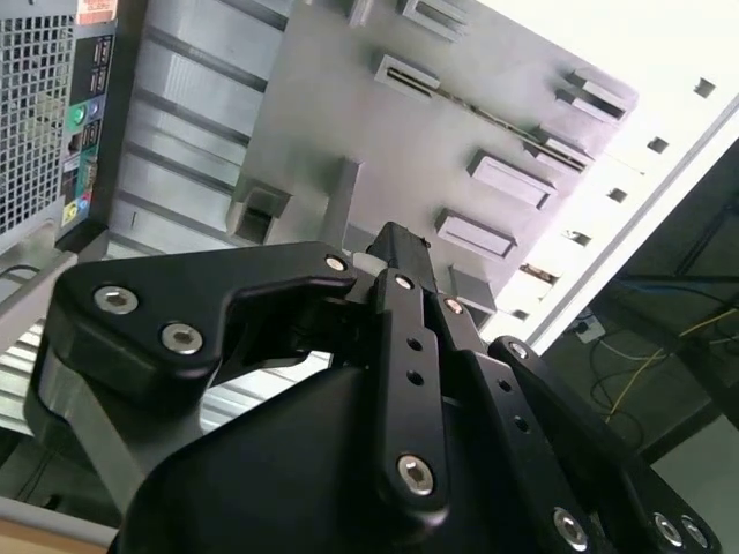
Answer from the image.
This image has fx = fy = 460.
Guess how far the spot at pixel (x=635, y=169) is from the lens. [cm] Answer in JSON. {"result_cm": 31}
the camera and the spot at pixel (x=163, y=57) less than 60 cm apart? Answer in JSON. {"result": true}
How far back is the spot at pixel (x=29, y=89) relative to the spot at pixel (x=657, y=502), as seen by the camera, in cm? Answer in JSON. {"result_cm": 13}
